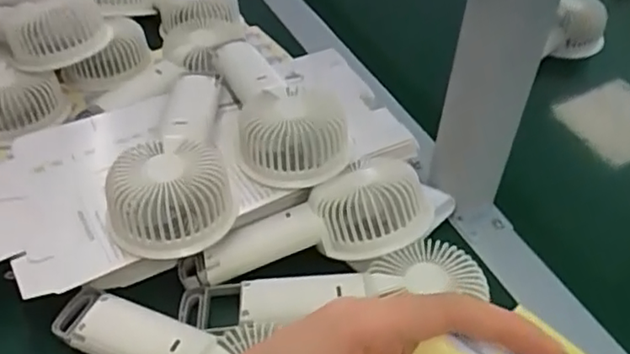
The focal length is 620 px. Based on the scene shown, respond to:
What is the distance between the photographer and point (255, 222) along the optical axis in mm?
449

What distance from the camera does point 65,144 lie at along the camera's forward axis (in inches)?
19.11

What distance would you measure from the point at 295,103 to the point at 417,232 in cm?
13.4

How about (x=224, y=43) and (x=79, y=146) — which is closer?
(x=79, y=146)

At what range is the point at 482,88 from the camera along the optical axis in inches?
16.73

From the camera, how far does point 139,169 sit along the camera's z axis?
413 mm

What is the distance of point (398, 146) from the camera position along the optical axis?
497 mm

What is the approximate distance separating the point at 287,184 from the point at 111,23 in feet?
1.02

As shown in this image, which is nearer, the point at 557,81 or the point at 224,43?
the point at 224,43

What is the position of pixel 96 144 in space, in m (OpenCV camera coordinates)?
(-0.172, -0.026, 0.485)

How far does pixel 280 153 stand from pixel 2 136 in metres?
0.26

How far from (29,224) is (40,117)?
155 millimetres

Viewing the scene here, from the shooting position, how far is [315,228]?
43.0cm

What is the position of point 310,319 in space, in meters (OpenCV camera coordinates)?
(-0.002, 0.061, 0.265)

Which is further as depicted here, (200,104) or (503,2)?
(200,104)

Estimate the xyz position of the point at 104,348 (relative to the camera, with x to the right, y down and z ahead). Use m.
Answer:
(-0.131, 0.106, 0.383)

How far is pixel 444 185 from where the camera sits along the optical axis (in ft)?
1.61

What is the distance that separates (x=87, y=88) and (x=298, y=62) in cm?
20.6

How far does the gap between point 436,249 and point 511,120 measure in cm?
11.0

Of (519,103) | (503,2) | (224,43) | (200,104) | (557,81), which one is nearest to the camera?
(503,2)

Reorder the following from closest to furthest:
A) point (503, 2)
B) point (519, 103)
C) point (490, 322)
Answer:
point (490, 322) < point (503, 2) < point (519, 103)

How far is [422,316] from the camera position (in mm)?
247

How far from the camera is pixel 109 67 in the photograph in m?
0.61
